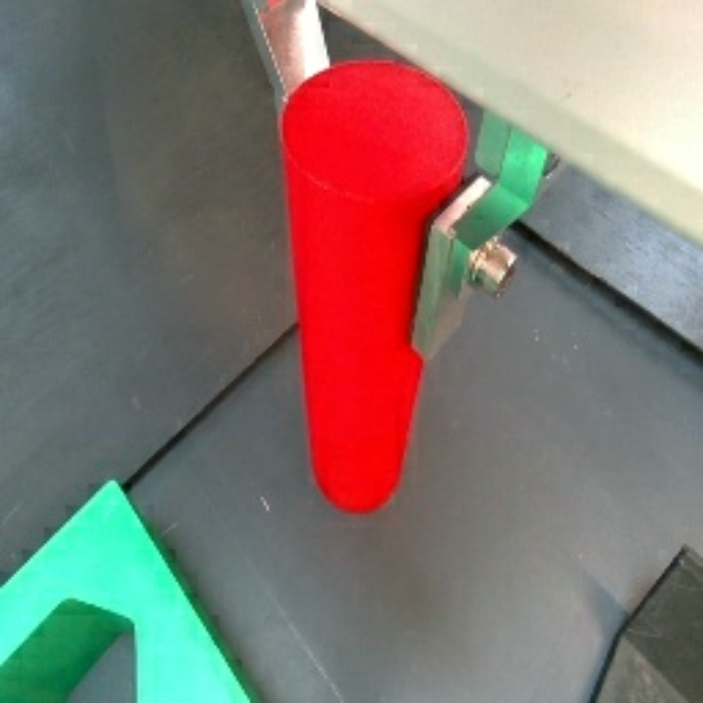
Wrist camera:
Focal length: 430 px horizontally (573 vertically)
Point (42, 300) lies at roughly 8 in from the camera.
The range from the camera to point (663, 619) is 7 in.
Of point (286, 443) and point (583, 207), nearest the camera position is point (286, 443).
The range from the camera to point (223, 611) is 8 in.
